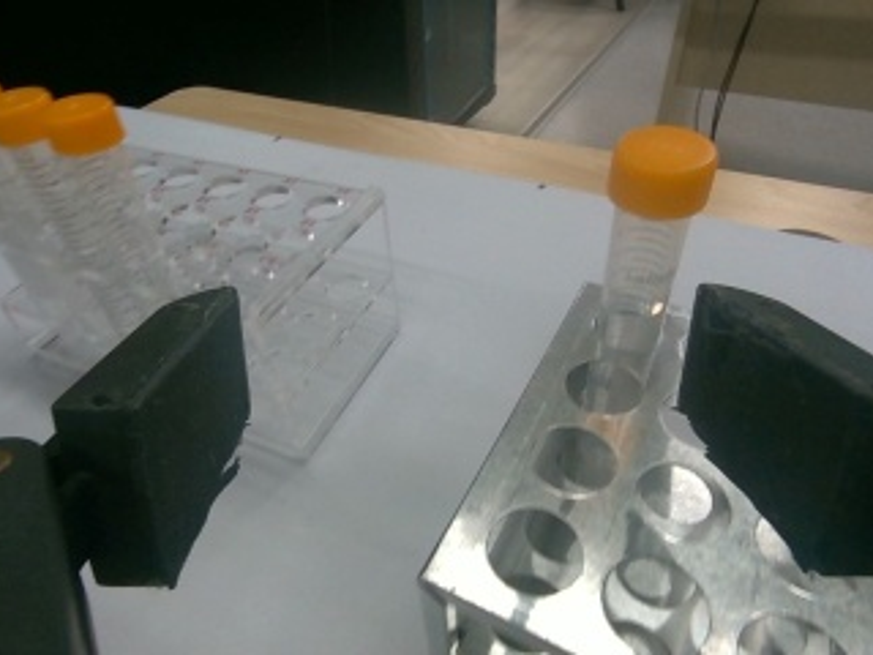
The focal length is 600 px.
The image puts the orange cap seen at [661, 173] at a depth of 0.12 m.
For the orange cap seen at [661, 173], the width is 0.02 m.
